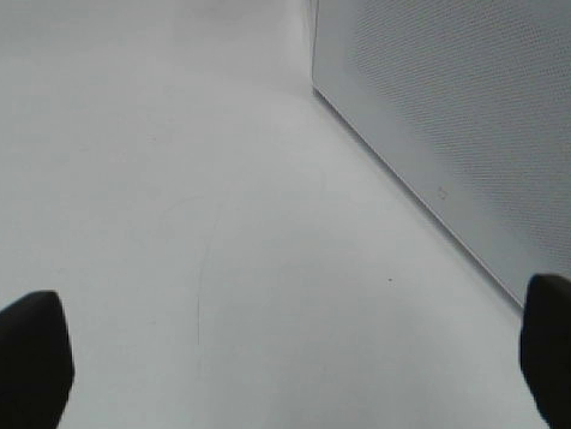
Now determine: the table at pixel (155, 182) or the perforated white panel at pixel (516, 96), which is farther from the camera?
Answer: The table
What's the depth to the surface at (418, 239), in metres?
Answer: 0.438 metres
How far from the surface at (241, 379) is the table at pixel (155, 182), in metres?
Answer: 0.179 metres
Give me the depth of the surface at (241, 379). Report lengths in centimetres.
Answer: 36.7 centimetres
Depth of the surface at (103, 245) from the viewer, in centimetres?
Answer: 42.9 centimetres
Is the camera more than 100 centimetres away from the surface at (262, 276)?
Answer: No
